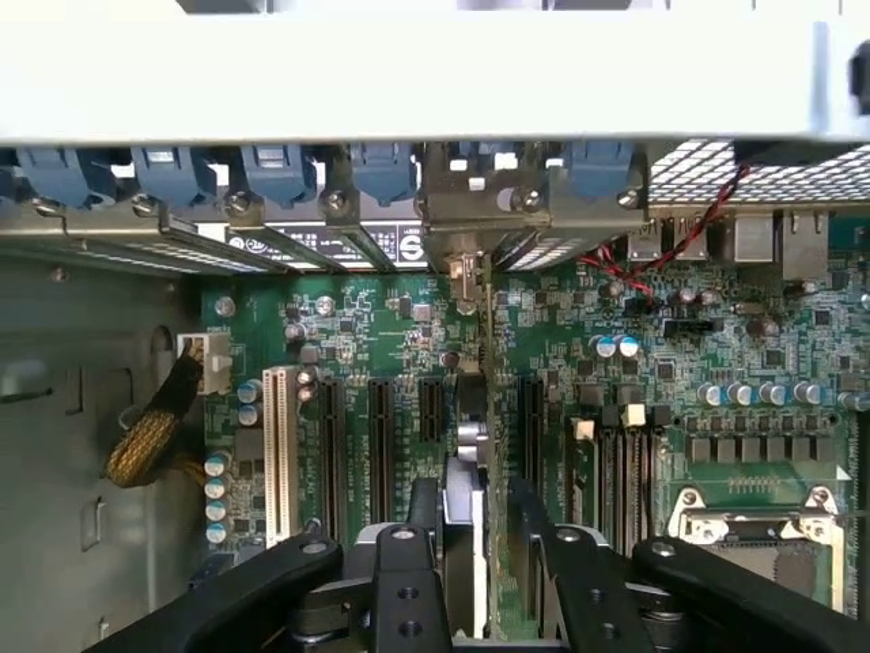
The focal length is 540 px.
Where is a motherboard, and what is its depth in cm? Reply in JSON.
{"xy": [687, 414], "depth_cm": 22.3}
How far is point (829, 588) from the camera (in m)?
0.224
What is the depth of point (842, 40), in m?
0.071
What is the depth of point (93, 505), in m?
0.164
